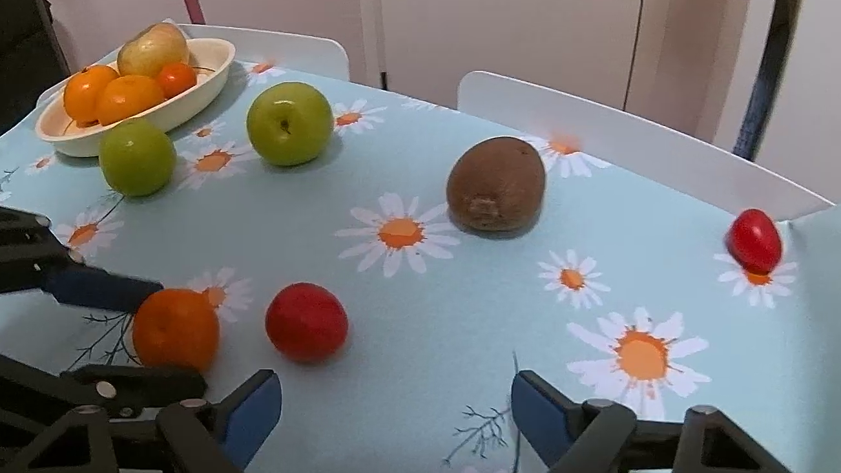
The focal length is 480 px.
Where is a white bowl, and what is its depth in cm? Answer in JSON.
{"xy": [208, 55], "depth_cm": 42.0}
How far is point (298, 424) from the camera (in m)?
0.17
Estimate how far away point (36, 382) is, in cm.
11.4
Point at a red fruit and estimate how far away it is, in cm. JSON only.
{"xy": [305, 320], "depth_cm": 18.0}
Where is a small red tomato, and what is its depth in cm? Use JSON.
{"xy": [176, 78], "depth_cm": 36.2}
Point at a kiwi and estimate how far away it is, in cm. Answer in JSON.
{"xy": [495, 186], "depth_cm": 22.4}
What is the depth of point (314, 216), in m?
0.26
